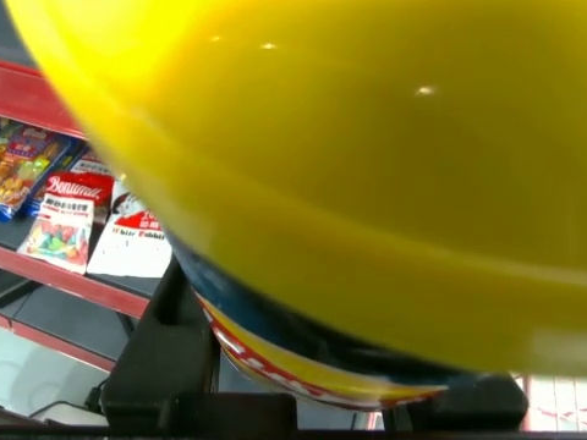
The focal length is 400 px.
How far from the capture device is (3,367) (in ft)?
3.27

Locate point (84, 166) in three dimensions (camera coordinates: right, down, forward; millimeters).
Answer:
(-372, -94, 681)

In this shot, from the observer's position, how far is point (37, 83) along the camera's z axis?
0.26 metres

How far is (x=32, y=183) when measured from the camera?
0.66 metres

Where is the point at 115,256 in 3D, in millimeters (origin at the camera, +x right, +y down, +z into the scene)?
(-280, 57, 606)

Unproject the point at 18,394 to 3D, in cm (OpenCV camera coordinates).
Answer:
(-71.1, 45.2, 97.1)

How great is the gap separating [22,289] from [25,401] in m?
0.29

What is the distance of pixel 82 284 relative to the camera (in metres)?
0.61

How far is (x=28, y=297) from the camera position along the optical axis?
0.98 meters

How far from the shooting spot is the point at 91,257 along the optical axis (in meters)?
0.61

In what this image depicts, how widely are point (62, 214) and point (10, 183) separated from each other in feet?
0.43

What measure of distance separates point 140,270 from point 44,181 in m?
0.26

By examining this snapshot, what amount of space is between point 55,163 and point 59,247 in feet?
0.57

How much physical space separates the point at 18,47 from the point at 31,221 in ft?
1.57

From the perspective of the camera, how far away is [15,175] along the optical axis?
0.67 meters

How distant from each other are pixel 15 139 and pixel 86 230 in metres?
0.27

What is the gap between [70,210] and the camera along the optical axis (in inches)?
24.59

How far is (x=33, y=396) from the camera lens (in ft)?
3.21
